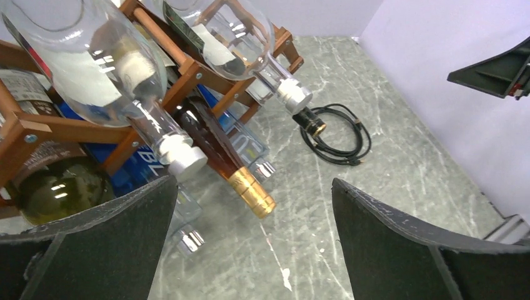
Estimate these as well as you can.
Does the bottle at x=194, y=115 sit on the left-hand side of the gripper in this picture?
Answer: yes
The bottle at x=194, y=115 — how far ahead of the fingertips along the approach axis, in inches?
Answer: about 6.6 inches
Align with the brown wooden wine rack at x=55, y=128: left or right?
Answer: left
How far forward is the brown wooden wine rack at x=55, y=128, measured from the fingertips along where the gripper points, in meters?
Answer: about 0.070 meters
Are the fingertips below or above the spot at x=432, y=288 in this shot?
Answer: above
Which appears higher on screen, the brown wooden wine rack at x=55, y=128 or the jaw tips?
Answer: the brown wooden wine rack at x=55, y=128
